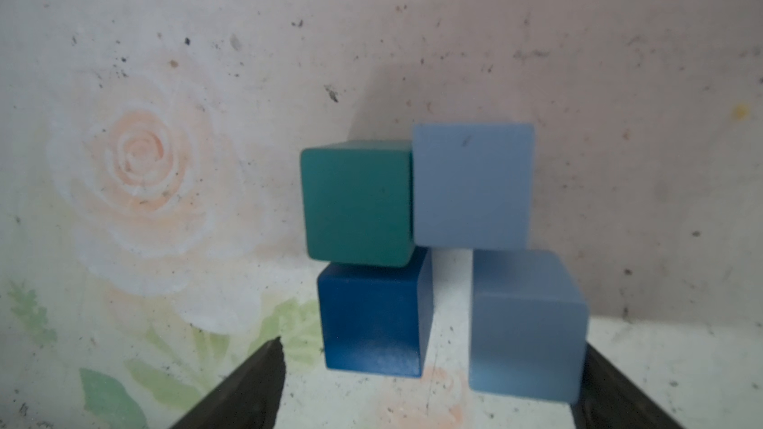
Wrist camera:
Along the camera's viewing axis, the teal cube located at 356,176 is 80 mm out.
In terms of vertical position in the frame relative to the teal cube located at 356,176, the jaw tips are further down.
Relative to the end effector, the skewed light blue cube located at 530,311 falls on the right.
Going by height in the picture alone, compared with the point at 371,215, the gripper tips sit lower.
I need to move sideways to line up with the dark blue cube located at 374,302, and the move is 13 mm left.
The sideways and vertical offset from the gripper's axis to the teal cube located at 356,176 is 17 mm left and 53 mm up.
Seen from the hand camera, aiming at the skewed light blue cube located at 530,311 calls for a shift up.
